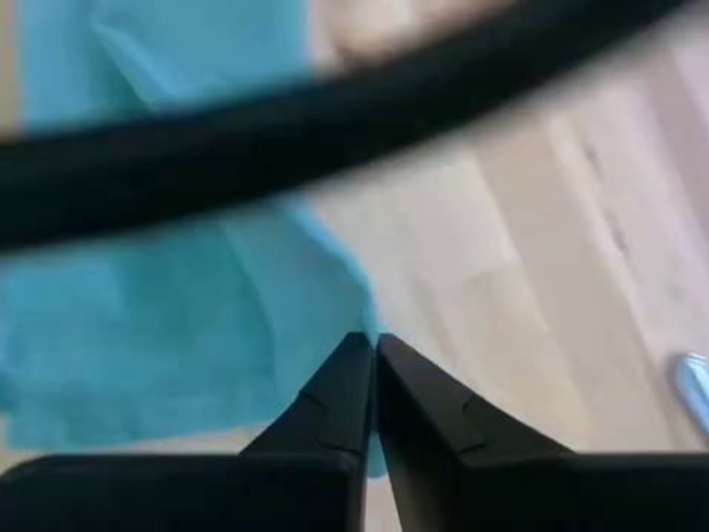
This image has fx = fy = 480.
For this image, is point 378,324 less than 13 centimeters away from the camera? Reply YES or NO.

NO

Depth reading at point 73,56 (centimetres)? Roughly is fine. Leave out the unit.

19

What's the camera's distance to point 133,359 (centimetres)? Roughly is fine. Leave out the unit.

19

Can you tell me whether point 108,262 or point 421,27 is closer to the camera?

point 108,262

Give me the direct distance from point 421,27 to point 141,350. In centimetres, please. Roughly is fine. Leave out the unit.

20

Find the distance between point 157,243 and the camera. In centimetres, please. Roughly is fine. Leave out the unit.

19

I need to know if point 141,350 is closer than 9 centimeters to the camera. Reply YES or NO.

NO

